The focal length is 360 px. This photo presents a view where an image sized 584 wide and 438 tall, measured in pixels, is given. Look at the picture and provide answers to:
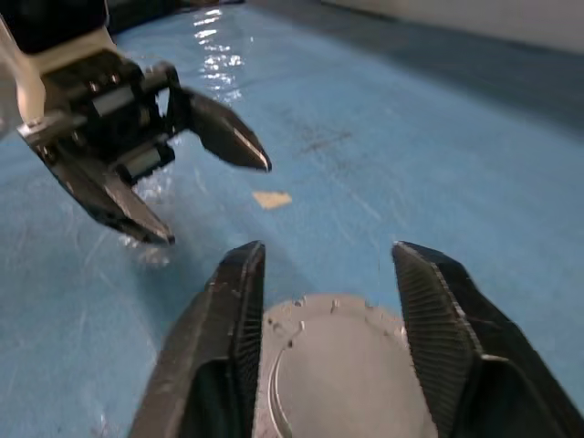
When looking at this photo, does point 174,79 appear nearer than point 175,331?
No

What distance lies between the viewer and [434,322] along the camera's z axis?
7.5 centimetres

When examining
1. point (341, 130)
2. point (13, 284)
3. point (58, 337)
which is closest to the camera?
point (58, 337)

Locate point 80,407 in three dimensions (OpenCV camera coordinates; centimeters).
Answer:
(-10.5, 9.5, 18.1)

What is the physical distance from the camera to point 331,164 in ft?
1.09

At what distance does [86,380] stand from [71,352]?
23 mm

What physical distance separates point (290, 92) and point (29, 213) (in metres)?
0.31

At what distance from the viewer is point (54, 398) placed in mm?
185

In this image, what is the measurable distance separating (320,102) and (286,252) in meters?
0.24

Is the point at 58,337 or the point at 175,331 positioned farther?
the point at 58,337

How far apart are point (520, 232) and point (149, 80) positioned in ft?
0.84

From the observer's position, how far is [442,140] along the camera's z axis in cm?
35.1

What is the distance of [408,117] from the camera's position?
389 mm

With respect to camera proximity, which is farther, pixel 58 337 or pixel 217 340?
pixel 58 337

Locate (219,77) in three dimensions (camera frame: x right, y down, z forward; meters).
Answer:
(-0.099, -0.206, 0.518)

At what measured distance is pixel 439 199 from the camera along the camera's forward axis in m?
0.29

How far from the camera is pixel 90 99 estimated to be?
0.16m

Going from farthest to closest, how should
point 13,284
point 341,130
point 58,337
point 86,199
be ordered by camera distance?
point 341,130
point 13,284
point 58,337
point 86,199

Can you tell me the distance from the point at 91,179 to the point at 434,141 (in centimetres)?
30.7

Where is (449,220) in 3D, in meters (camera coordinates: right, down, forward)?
(0.120, 0.000, 0.267)

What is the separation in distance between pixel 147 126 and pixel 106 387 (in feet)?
0.45

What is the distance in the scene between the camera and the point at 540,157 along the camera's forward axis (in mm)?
318

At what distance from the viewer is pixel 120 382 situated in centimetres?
18.9
